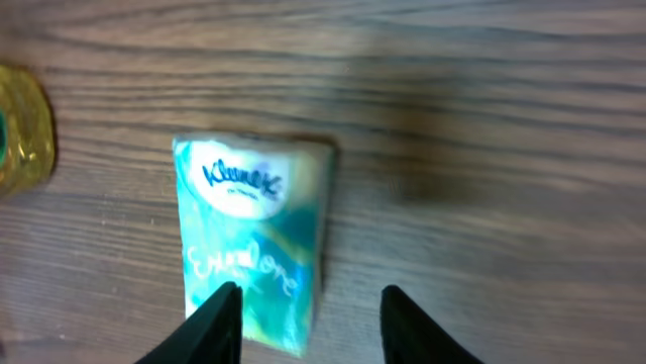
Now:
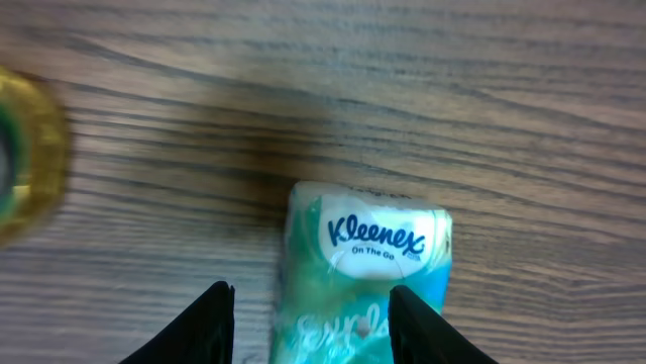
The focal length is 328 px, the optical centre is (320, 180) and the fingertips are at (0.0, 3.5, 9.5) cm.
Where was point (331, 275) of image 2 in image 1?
[209, 213]
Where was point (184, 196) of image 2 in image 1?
[131, 150]
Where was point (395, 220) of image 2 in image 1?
[253, 162]
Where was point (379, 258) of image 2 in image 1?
[247, 198]
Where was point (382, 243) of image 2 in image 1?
[245, 184]
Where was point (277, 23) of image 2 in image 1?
out of view
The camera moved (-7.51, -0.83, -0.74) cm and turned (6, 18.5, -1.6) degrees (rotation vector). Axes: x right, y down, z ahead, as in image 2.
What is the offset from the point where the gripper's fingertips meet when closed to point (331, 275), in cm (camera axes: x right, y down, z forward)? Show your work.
Same point in image 1: (209, 213)
Lens distortion: small
Corrected for the turn = (209, 213) rotated by (-6, -18.5, 1.6) degrees = (66, 253)
Disparity in x = 66 − 331 = -265 px
Pixels from centre = 66 − 320 = -254 px
Depth = (focal length × move right − pixels from centre × move ahead) / disparity = (328 × (-7.51) − (-254) × (-0.74)) / (-265) = (-2463.28 − 187.96) / (-265) = -2651.24 / (-265) = 10.0 cm
Right of the camera = (x − centre x) × depth / focal length = (331 − 320) × 10.0 / 328 = 0.3 cm
Down from the camera = (y − centre y) × depth / focal length = (275 − 180) × 10.0 / 328 = 2.9 cm
From the fingertips = (right, down, depth) − fingertips = (0.3, 2.9, 10.0) − (0.0, 3.5, 9.5) = (0.3, -0.6, 0.5) cm
Between the fingers? maybe
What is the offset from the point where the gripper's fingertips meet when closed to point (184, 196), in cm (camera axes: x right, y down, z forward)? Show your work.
Same point in image 1: (131, 150)
Lens distortion: small
Corrected for the turn = (131, 150) rotated by (-6, -18.5, 1.6) degrees = (-47, 172)
Disparity in x = -47 − 184 = -231 px
Pixels from centre = -47 − 320 = -367 px
Depth = (focal length × move right − pixels from centre × move ahead) / disparity = (328 × (-7.51) − (-367) × (-0.74)) / (-231) = (-2463.28 − 271.58) / (-231) = -2734.86 / (-231) = 11.8 cm
Right of the camera = (x − centre x) × depth / focal length = (184 − 320) × 11.8 / 328 = -4.9 cm
Down from the camera = (y − centre y) × depth / focal length = (196 − 180) × 11.8 / 328 = 0.6 cm
From the fingertips = (right, down, depth) − fingertips = (-4.9, 0.6, 11.8) − (0.0, 3.5, 9.5) = (-4.9, -2.9, 2.3) cm
Between the fingers? no
